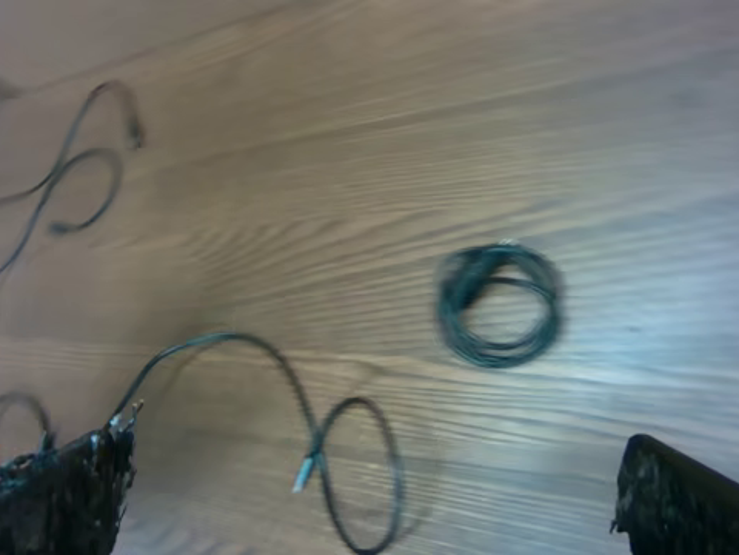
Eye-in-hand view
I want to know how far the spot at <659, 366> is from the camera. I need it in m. 0.311 m.
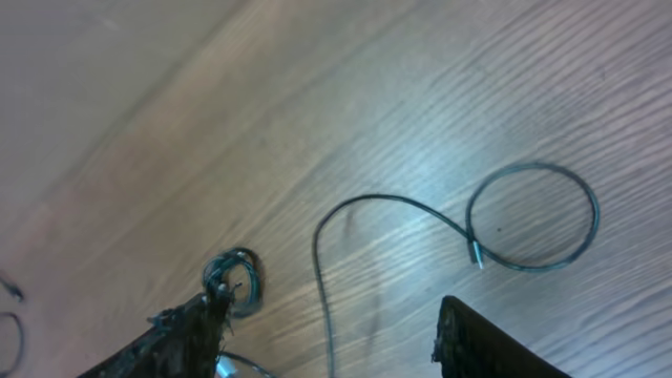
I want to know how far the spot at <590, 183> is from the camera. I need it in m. 0.324 m.
